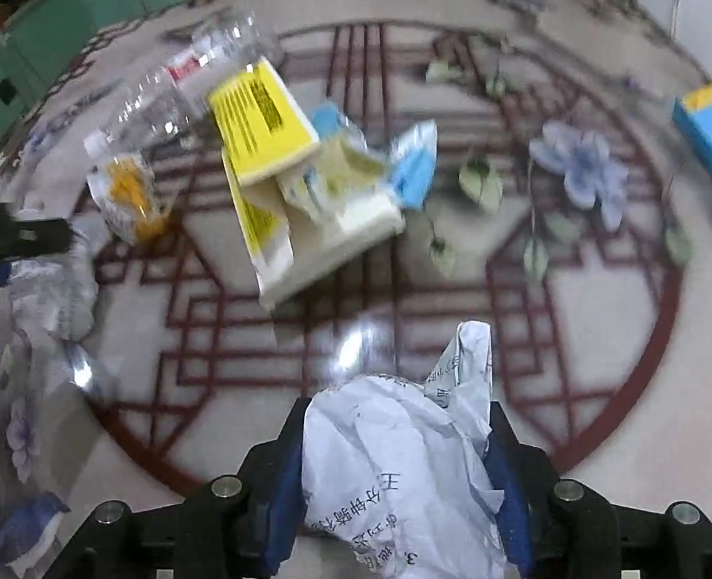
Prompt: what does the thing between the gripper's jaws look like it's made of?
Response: it looks like it's made of paper.

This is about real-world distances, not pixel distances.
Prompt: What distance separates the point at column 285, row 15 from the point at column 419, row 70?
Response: 21.1 cm

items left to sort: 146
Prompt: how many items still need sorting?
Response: 146 items

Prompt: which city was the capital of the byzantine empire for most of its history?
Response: constantinople

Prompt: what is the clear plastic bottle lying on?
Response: it's lying on a surface decorated with dark red lattice lines and flowers.

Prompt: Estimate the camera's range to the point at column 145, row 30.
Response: 44.6 cm

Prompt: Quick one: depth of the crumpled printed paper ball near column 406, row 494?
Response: 8.2 cm

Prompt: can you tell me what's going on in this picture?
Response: a gripper is holding a crumpled sheet of printed paper over a patterned surface with a clear plastic bottle, a torn yellow and white carton and some wrappers on it.

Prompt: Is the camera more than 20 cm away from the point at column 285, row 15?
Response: yep

